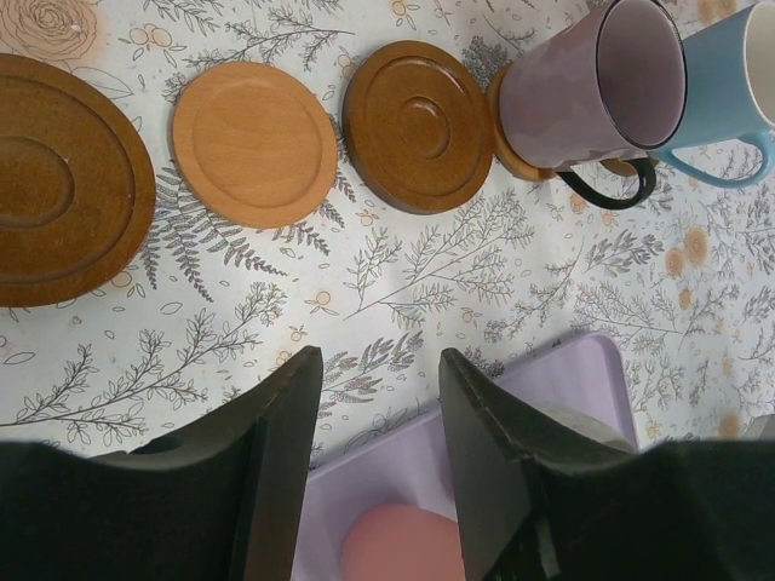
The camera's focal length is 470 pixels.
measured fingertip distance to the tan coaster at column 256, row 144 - 16.2 centimeters
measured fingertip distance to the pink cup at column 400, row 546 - 14.2 centimeters
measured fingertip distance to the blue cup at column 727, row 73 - 31.6 centimeters
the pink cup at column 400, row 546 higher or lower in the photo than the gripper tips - lower
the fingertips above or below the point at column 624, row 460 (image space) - above
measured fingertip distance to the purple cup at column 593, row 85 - 20.9 centimeters
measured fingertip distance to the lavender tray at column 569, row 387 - 27.6 centimeters
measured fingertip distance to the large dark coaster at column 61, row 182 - 17.4 centimeters
